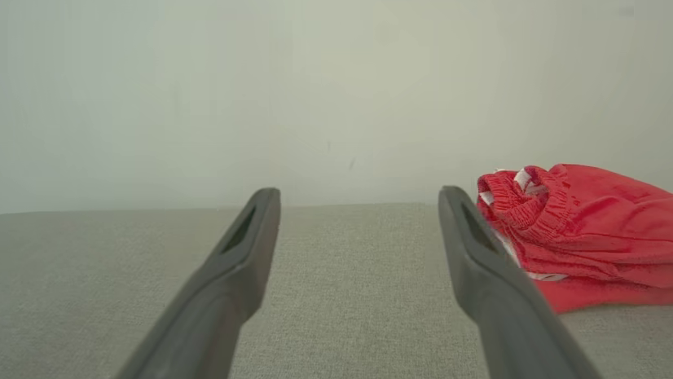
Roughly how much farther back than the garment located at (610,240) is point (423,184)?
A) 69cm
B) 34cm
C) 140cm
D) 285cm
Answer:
B
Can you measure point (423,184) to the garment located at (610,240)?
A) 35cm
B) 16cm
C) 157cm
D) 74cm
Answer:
A
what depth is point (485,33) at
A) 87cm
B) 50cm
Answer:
B
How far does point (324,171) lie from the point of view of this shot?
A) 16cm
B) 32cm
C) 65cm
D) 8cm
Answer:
C
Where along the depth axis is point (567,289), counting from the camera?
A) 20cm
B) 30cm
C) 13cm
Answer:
B
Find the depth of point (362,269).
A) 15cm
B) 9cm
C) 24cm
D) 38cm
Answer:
D
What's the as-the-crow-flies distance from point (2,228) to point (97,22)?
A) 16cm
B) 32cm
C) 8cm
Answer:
B
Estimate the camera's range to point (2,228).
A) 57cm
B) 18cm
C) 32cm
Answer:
A
